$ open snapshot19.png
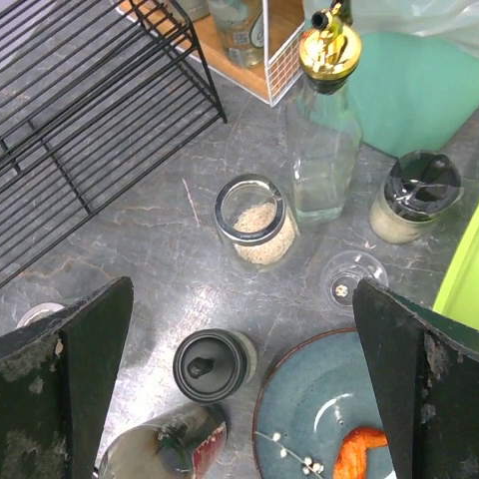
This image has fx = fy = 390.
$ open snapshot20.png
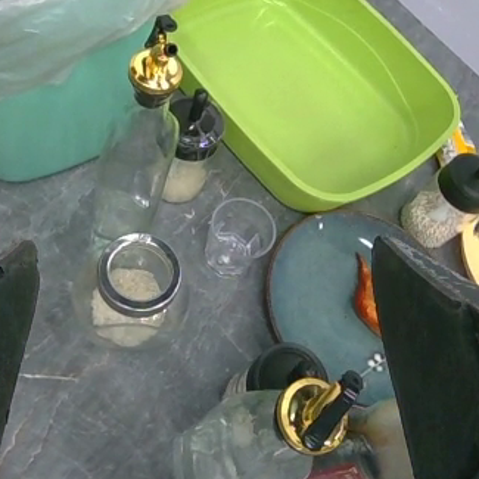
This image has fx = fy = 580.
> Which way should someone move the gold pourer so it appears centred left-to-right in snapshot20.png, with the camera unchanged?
left
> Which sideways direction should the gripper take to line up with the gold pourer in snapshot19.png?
right
